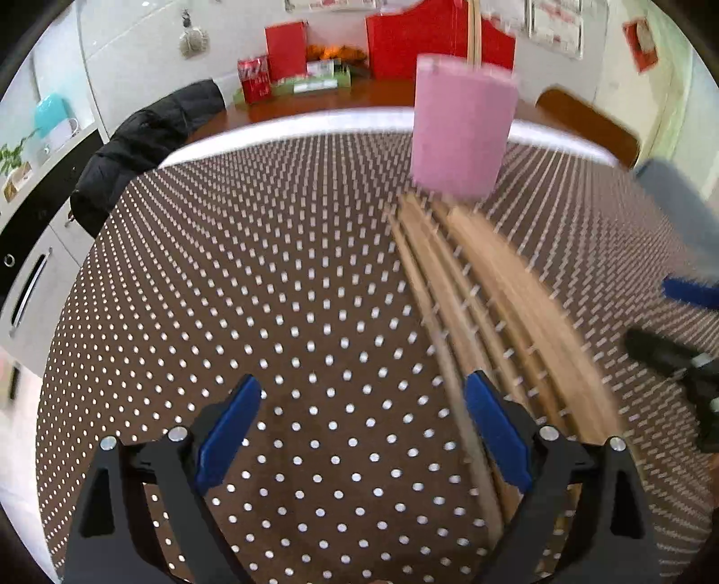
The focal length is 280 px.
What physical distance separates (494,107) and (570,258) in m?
0.13

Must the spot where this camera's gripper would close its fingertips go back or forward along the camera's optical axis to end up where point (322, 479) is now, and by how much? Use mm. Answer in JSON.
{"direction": "back", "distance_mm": 28}

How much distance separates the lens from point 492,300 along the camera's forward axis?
0.15 meters

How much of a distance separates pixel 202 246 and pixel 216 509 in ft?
0.59

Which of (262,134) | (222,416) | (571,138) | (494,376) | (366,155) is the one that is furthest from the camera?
(571,138)

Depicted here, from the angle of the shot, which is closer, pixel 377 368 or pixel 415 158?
pixel 377 368

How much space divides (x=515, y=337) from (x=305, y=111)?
446mm

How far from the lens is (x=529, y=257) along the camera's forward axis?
17.2 centimetres

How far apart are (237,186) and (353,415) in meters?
0.23

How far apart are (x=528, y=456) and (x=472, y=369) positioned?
68mm

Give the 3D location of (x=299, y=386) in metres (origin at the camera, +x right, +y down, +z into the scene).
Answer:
(-0.030, 0.041, 0.127)

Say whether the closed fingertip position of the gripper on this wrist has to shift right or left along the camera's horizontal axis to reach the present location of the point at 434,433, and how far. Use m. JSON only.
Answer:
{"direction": "right", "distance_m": 0.033}

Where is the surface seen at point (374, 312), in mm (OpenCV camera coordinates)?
(7, 6, 149)

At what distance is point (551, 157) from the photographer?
0.28 m

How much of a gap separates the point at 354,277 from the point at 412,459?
10.7 centimetres

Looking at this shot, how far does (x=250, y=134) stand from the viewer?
0.32 m

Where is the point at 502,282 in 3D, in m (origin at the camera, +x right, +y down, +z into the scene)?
(0.086, -0.012, 0.154)

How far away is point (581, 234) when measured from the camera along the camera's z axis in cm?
18.7

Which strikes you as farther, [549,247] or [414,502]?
[549,247]

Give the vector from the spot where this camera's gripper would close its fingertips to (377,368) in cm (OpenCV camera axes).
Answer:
(0.8, -0.2, 0.1)

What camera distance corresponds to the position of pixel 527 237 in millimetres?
183

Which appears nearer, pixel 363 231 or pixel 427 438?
pixel 427 438

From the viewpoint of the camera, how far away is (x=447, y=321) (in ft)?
0.47

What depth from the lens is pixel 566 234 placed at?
18.6 cm

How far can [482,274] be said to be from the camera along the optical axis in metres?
0.16

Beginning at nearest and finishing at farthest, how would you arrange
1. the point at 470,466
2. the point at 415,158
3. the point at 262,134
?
1. the point at 470,466
2. the point at 415,158
3. the point at 262,134

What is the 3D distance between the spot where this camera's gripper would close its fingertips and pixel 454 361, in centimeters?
4.7
